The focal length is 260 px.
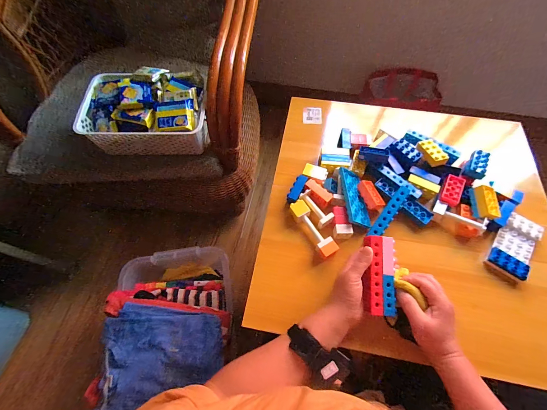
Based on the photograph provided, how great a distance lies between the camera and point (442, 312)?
1.294ft

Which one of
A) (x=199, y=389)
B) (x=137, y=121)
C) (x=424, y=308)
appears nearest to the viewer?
(x=199, y=389)

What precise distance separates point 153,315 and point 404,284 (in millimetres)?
538

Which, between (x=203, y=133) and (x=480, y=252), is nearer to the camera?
(x=480, y=252)

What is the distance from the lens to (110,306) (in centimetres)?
62.3

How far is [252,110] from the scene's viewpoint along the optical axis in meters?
0.980

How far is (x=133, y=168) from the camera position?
743mm

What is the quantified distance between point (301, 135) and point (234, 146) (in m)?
0.197

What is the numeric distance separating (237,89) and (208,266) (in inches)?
23.25

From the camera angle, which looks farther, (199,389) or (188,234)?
(188,234)

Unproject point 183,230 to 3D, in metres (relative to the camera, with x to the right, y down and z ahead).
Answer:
(-0.311, 0.086, 0.891)

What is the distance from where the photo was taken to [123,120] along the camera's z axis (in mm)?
626

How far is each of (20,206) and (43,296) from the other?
352 millimetres

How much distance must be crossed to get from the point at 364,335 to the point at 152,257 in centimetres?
63.1

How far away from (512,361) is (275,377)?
52.3 centimetres

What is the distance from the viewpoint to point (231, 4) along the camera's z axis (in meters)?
0.668

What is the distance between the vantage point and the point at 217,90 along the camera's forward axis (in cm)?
63.7

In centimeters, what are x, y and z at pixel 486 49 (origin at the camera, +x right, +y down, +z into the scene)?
(91.4, -66.8, 109.8)

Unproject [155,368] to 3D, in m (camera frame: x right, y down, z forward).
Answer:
(-0.261, 0.362, 0.585)

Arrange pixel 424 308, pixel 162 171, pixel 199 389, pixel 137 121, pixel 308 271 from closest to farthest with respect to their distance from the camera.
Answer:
pixel 199 389 → pixel 424 308 → pixel 308 271 → pixel 137 121 → pixel 162 171

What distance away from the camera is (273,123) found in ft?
3.968

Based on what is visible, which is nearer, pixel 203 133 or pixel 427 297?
pixel 427 297

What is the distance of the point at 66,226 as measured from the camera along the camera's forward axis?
3.078ft
